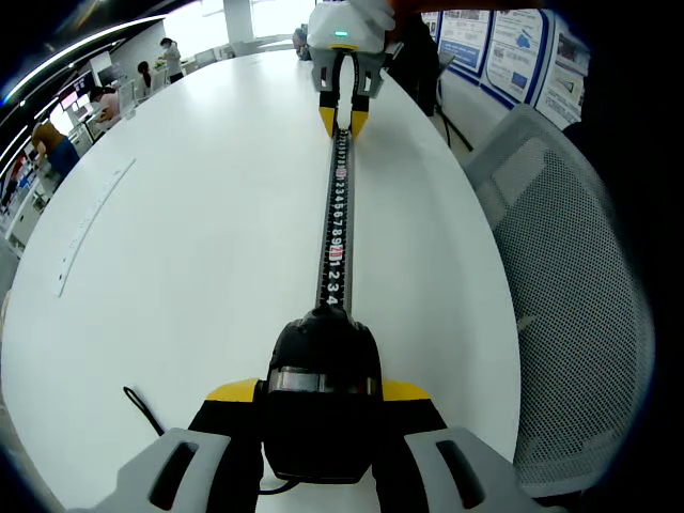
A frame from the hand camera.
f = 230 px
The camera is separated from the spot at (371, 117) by 32.7 centimeters.
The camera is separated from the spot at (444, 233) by 20.5 centimeters.
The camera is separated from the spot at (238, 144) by 27.5 centimeters.
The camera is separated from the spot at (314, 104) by 35.2 centimeters.
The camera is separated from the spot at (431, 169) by 25.6 centimeters.
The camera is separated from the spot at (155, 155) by 28.5 centimeters.
